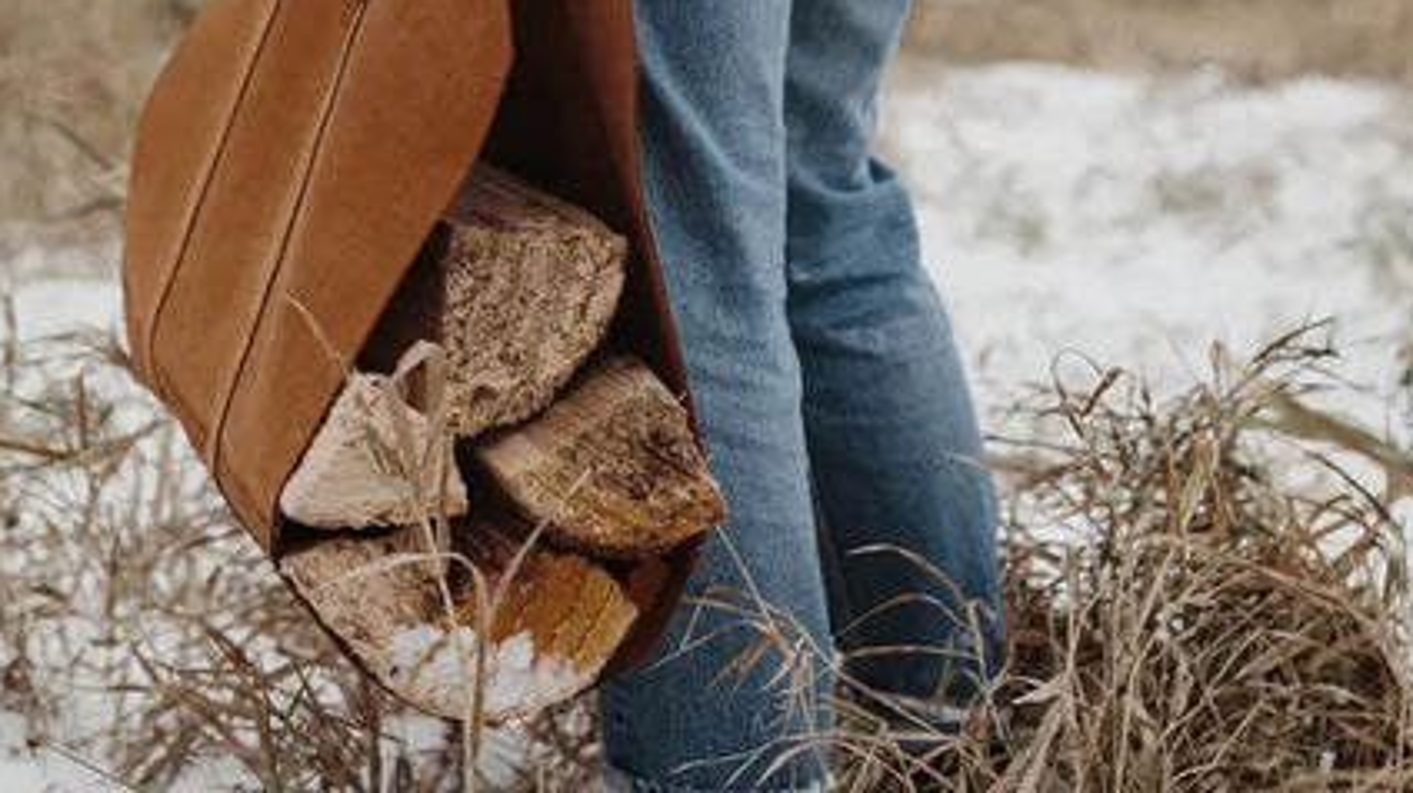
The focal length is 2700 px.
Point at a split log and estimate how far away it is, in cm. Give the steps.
Location: (454, 608)
Edges: (288, 578), (618, 644)
Apparent size = √((618 - 288)² + (644 - 578)²) = 337 px
Physical size ≈ 21.4 cm
Depth = focal length · physical size / apparent size = 2700 · 21.4 / 337 = 171.5 cm
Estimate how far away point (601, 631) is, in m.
1.739
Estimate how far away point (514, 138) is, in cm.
179.3
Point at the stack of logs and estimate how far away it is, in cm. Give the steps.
Location: (494, 468)
Edges: (448, 714), (541, 194)
Apparent size = √((541 - 448)² + (714 - 194)²) = 528 px
Physical size ≈ 33.3 cm
Depth = focal length · physical size / apparent size = 2700 · 33.3 / 528 = 170.3 cm
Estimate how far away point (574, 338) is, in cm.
171.5
